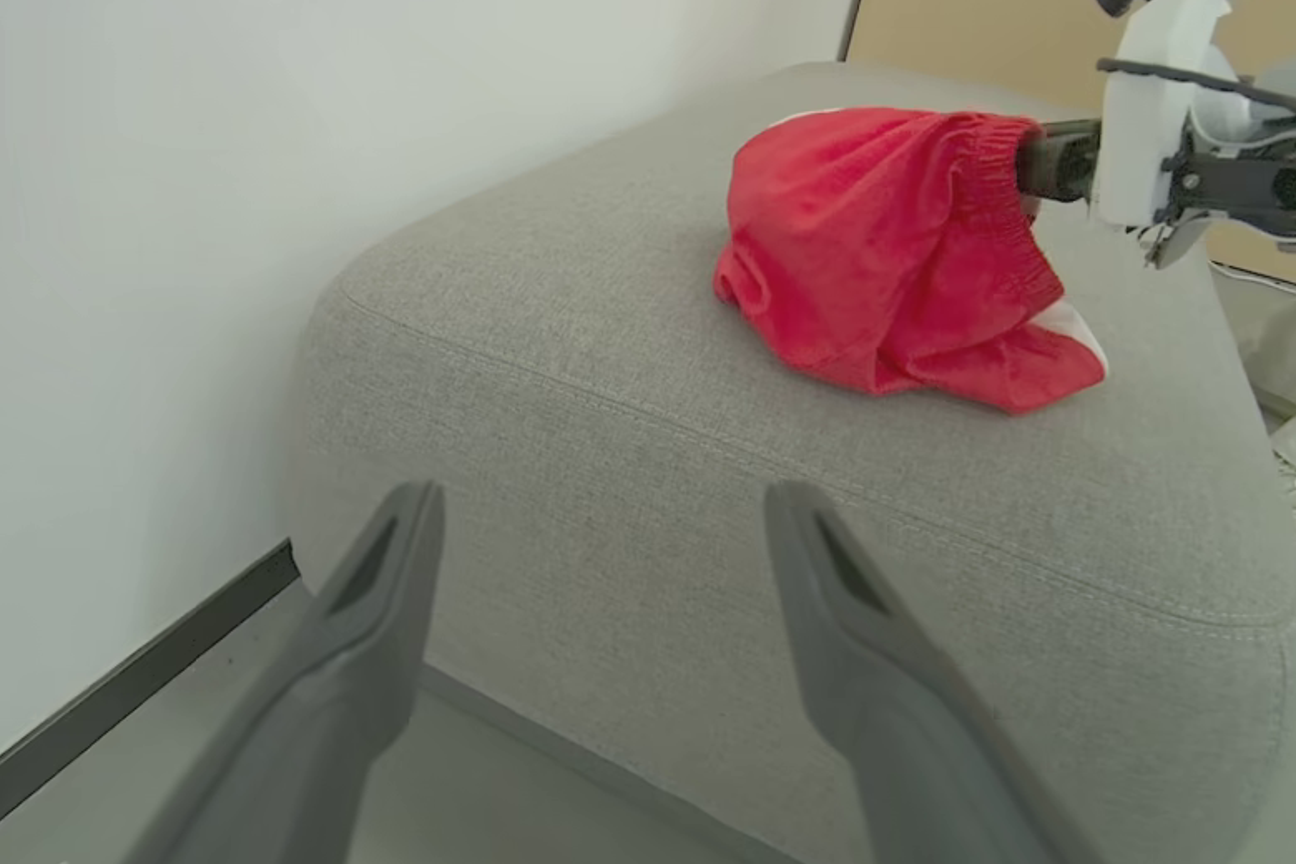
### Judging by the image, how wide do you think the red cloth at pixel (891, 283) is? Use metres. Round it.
roughly 0.15 metres

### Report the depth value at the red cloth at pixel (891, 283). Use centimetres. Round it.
Roughly 36 centimetres.

